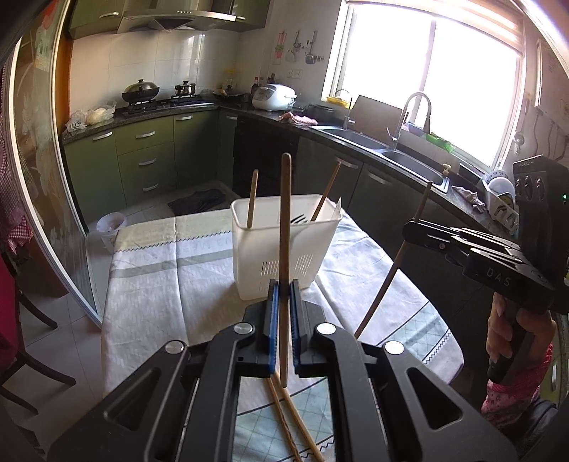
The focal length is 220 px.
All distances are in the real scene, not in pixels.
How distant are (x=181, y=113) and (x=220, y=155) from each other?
0.534m

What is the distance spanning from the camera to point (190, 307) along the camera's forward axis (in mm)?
316

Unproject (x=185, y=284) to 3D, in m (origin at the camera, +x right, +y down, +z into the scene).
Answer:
(-0.170, 0.090, 0.348)

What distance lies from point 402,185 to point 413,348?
0.725m

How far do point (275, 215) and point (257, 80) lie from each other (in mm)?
1988

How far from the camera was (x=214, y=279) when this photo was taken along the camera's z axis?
36.9 centimetres

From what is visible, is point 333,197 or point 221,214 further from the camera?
point 333,197

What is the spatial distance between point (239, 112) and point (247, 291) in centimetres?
144.8

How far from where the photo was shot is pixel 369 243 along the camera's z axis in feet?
1.691

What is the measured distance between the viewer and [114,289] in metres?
0.298

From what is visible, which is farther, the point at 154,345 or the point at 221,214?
the point at 221,214

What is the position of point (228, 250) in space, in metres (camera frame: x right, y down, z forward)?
(-0.110, 0.034, 0.431)

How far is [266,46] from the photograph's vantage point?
1521 mm

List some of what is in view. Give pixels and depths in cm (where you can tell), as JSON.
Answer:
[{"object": "white plastic utensil holder", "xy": [261, 247], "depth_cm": 27.1}, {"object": "sink counter", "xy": [402, 156], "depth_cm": 112.3}, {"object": "light wooden chopstick", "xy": [285, 227]}, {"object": "white bin", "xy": [111, 227], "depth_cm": 118.7}, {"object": "table", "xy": [153, 277], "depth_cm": 34.3}]

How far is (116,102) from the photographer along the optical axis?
4.017 ft

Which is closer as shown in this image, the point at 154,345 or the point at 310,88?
the point at 154,345

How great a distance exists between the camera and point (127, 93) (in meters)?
1.076

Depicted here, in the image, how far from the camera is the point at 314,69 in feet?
4.608
